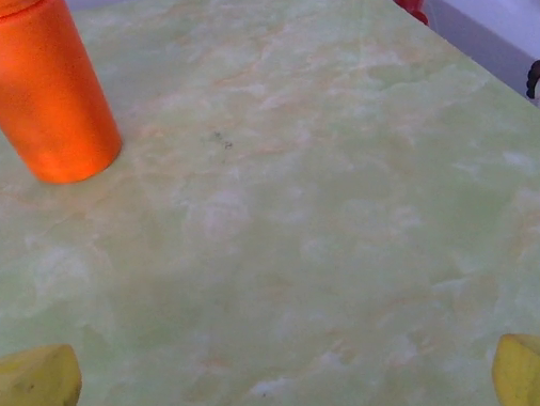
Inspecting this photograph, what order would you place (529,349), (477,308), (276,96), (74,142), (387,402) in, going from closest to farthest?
(529,349)
(387,402)
(477,308)
(74,142)
(276,96)

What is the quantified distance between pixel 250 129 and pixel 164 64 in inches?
3.97

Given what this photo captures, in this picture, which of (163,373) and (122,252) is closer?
(163,373)

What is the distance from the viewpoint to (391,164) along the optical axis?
8.78 inches

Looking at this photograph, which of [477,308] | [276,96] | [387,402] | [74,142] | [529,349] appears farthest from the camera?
[276,96]

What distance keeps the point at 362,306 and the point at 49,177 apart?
0.565 ft

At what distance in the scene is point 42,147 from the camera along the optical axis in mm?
205

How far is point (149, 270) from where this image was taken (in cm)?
18.7

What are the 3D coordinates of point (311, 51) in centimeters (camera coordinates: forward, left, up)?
(30.2, -3.0, 11.1)

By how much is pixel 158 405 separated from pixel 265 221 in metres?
0.091

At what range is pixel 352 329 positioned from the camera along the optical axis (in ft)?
0.540

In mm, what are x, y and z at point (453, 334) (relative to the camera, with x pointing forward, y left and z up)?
(161, -71, -51)

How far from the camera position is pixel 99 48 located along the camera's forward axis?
321mm

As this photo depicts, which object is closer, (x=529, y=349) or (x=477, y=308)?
(x=529, y=349)

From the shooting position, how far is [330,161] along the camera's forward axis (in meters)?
0.227

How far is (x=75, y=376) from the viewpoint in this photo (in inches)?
3.75

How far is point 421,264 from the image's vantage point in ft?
0.596

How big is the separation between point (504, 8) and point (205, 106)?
243mm

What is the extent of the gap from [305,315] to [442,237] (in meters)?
0.075

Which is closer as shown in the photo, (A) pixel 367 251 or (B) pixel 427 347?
(B) pixel 427 347

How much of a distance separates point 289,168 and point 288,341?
0.096 meters

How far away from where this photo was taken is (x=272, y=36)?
12.59 inches

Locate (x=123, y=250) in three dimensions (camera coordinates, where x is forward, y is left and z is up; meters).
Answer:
(0.195, 0.068, -0.022)
